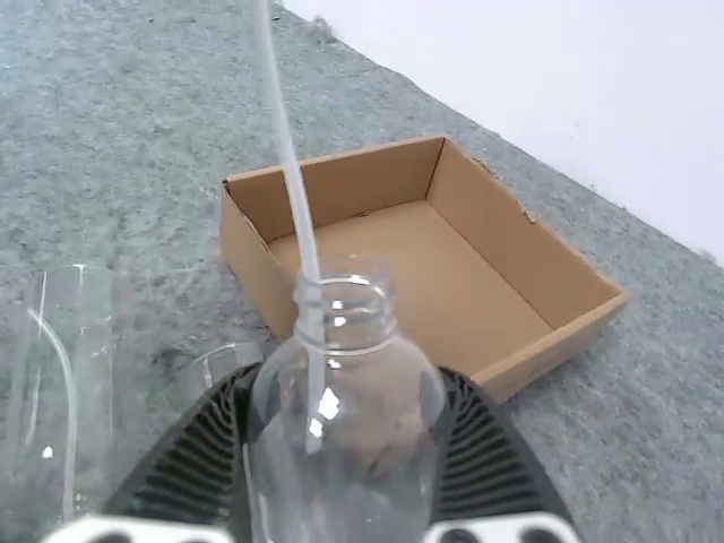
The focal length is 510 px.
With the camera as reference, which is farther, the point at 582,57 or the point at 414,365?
the point at 582,57

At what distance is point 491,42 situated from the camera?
0.43 metres

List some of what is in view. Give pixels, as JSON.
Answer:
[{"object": "clear bottle", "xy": [345, 442]}]

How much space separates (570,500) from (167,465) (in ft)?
0.68

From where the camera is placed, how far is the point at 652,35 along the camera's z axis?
13.87 inches

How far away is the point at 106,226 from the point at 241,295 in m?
0.09

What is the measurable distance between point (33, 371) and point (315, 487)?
0.18 metres

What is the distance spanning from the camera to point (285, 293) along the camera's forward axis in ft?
0.75

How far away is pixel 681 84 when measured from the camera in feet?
1.16

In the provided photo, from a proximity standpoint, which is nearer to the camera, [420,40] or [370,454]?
[370,454]

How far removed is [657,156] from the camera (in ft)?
1.25

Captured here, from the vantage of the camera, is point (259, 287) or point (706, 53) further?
point (706, 53)

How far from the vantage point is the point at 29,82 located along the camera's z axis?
355 millimetres

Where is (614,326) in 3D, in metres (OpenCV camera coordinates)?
(0.148, 0.033, 0.312)

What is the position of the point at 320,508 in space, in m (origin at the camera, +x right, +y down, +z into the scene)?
(-0.011, 0.048, 0.104)

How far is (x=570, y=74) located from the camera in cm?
39.7

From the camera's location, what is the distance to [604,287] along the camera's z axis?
262 millimetres

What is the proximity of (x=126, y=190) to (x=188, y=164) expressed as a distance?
0.04 metres
